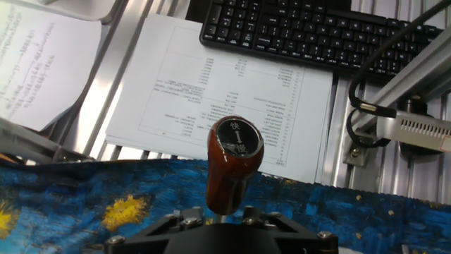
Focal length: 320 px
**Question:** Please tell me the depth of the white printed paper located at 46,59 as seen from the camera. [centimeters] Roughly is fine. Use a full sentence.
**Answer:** In camera coordinates, the white printed paper located at 46,59 has a depth of 49cm.

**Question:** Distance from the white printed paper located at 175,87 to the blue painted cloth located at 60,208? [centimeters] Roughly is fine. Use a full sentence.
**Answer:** The actual distance between the blue painted cloth located at 60,208 and the white printed paper located at 175,87 is close to 22cm.

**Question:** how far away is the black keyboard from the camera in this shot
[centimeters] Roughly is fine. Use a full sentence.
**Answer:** The black keyboard is at a depth of 48cm.

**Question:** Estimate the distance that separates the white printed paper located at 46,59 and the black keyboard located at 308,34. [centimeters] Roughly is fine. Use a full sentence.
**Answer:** The straight-line distance between the white printed paper located at 46,59 and the black keyboard located at 308,34 is 40cm.

